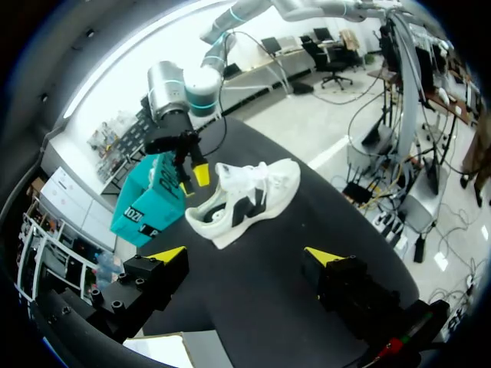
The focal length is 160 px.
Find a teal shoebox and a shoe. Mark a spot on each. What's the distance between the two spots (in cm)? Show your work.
Teal shoebox: pixel (147, 208), depth: about 45.2 cm
Shoe: pixel (251, 195), depth: about 33.7 cm
Gap across the image: about 33.2 cm
Depth gap = 45.2 - 33.7 = 11.5 cm
Distance = sqrt(gap across the image^2 + depth gap^2) = sqrt(33.2^2 + 11.5^2) = 35.1 cm
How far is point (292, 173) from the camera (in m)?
0.355
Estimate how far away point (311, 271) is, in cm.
8.8
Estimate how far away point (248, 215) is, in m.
0.350
